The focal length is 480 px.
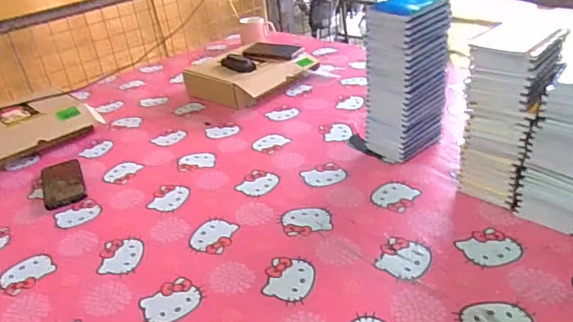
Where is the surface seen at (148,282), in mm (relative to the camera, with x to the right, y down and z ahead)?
(-202, 178, 696)

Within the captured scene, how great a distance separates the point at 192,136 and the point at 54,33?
0.688m

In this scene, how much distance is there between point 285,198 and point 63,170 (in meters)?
0.501

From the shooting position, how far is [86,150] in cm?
109.4

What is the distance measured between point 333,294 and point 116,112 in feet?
2.837

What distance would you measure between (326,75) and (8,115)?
0.808 metres

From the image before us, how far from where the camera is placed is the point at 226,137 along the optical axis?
3.545 feet

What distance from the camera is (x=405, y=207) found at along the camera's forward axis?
79.0 centimetres

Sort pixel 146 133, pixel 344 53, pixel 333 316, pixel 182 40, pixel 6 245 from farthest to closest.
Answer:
pixel 182 40, pixel 344 53, pixel 146 133, pixel 6 245, pixel 333 316

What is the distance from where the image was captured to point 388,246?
711mm

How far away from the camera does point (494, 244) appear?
27.13 inches

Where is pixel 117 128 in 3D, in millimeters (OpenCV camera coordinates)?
(-421, -80, 1183)

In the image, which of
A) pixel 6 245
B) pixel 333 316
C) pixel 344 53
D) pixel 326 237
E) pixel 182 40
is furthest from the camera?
pixel 182 40

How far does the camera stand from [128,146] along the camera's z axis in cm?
109.6

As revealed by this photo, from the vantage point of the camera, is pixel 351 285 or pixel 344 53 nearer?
pixel 351 285

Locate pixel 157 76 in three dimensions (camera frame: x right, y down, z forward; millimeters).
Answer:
(-413, -270, 1516)

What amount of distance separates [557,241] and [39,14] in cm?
146.2

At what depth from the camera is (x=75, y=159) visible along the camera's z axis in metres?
1.027

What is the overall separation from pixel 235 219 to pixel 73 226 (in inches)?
11.76

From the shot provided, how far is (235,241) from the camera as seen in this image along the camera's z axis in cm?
76.0

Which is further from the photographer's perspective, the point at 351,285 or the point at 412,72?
the point at 412,72

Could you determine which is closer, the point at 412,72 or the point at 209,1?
the point at 412,72

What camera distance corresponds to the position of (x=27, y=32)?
1.408 metres
